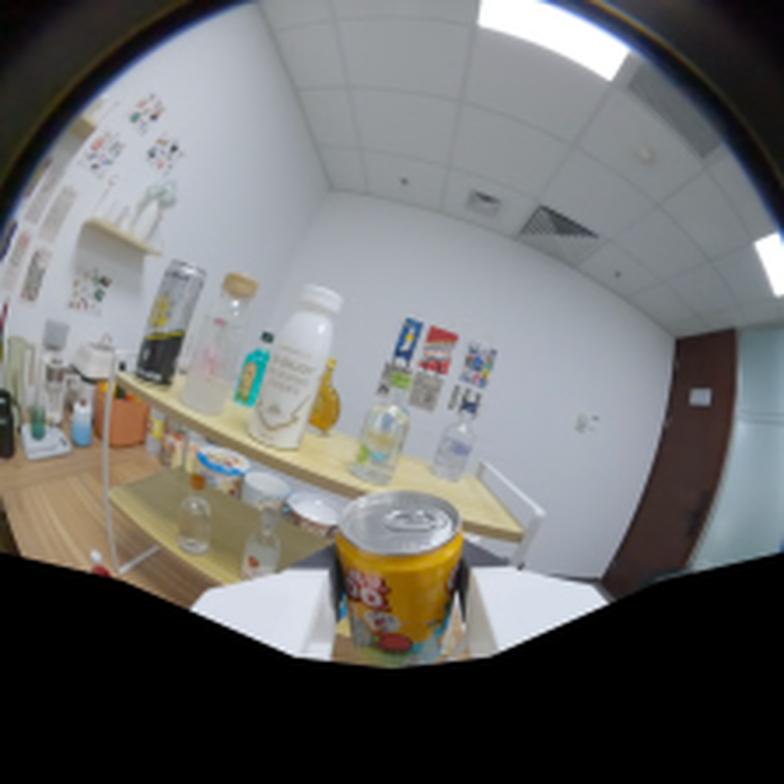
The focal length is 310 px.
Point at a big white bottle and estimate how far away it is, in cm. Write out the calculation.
Pixel: (299, 365)
Edges: (272, 358), (319, 374)
Size in the image = √((319 − 272)² + (374 − 358)²) = 50 px
True size ≈ 4.3 cm
Distance = focal length × true size ÷ size in the image = 310 × 4.3 ÷ 50 = 26.7 cm
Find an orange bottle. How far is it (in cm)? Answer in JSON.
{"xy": [327, 400], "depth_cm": 36.6}
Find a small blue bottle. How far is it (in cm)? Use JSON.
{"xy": [257, 372], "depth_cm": 36.5}
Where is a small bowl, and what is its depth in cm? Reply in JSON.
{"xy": [316, 512], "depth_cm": 67.0}
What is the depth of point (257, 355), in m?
0.366
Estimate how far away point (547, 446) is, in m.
2.041
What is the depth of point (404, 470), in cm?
33.3
